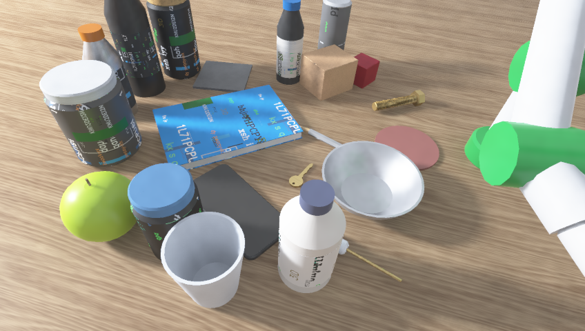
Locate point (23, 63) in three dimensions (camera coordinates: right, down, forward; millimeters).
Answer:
(-524, -200, 644)

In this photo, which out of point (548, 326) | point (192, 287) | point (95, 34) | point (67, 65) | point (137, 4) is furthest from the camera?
point (137, 4)

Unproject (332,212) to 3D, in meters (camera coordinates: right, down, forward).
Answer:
(0.035, 0.041, 0.294)

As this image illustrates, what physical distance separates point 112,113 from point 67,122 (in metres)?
0.050

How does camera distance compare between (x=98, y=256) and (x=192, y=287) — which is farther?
(x=98, y=256)

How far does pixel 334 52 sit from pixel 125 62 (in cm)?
35.9

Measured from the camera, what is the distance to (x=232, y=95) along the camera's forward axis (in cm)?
58.0

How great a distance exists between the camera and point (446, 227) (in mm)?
430

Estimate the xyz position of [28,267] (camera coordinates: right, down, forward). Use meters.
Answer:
(-0.292, 0.113, 0.365)

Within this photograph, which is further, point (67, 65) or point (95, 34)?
point (95, 34)

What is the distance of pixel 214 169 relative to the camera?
467 millimetres

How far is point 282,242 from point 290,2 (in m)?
0.406

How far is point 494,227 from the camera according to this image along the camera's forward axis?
1.425ft

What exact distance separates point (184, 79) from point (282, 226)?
442mm

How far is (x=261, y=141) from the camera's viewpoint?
0.504 meters

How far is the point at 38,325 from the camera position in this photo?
1.069 feet

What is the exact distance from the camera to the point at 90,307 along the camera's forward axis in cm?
33.9

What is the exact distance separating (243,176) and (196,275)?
0.154 meters

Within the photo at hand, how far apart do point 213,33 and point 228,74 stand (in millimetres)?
189

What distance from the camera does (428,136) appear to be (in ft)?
1.800

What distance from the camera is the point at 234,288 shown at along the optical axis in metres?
0.336

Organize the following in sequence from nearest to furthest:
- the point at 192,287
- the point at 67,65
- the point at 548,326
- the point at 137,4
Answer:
the point at 192,287 → the point at 548,326 → the point at 67,65 → the point at 137,4
